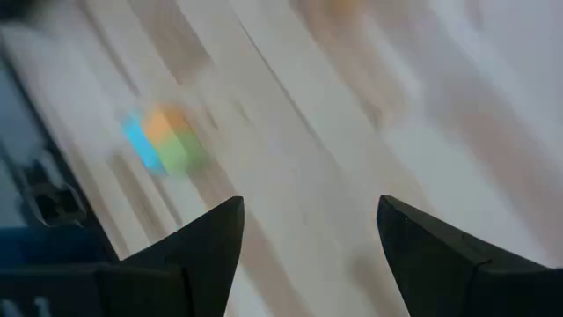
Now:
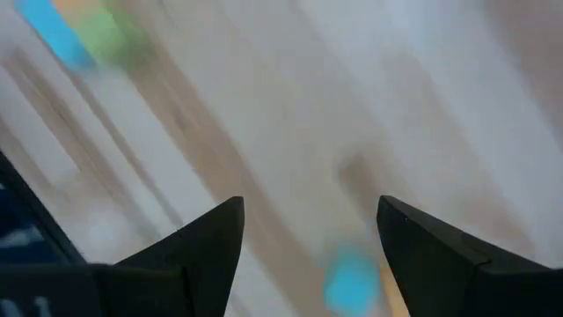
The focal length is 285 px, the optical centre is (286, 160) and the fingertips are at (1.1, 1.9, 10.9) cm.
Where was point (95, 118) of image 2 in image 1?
[166, 209]
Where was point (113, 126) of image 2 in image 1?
[178, 216]
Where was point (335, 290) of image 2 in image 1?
out of view
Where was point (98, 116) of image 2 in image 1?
[168, 208]
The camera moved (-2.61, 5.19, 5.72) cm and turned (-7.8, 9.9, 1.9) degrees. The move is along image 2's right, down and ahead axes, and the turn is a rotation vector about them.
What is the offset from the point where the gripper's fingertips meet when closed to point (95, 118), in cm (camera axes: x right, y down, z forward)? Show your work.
Match in image 1: (166, 209)
Lens distortion: small
Corrected for the turn = (166, 209) rotated by (7.8, -9.9, -1.9) degrees = (107, 177)
Shift in y = 177 - 118 = 59 px
Pixels from centre = 177 - 160 = 17 px
Depth = (focal length * move down - pixels from centre * move ahead) / shift = (285 * 5.19 - 17 * 5.72) / 59 = (1479.15 - 97.24) / 59 = 1381.91 / 59 = 23.4 cm
Right of the camera = (x - centre x) * depth / focal length = (95 - 286) * 23.4 / 285 = -15.7 cm
Down from the camera = (y - centre y) * depth / focal length = (118 - 160) * 23.4 / 285 = -3.4 cm
From the fingertips = (right, down, depth) - fingertips = (-15.7, -3.4, 23.4) - (1.1, 1.9, 10.9) = (-16.8, -5.3, 12.5) cm
Between the fingers? no
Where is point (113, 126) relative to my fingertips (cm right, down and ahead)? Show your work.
Match in image 1: (178, 216)
Lens distortion: small
Corrected for the turn = (178, 216) rotated by (7.8, -9.9, -1.9) degrees = (121, 184)
Shift in y = 184 - 126 = 58 px
Pixels from centre = 184 - 160 = 24 px
Depth = (focal length * move down - pixels from centre * move ahead) / shift = (285 * 5.19 - 24 * 5.72) / 58 = (1479.15 - 137.28) / 58 = 1341.87 / 58 = 23.1 cm
Right of the camera = (x - centre x) * depth / focal length = (113 - 286) * 23.1 / 285 = -14.0 cm
Down from the camera = (y - centre y) * depth / focal length = (126 - 160) * 23.1 / 285 = -2.8 cm
From the fingertips = (right, down, depth) - fingertips = (-14.0, -2.8, 23.1) - (1.1, 1.9, 10.9) = (-15.1, -4.7, 12.2) cm
Between the fingers? no
